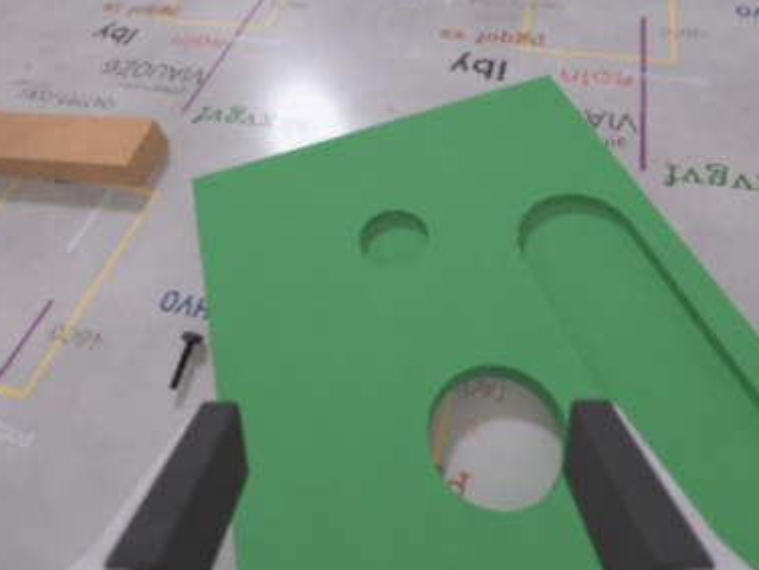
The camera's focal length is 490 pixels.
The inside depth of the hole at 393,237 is 5 millimeters.
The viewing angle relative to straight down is 30°.
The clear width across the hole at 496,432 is 39 millimeters.
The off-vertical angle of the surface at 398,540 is 90°.
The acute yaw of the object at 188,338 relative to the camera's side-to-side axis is 81°.
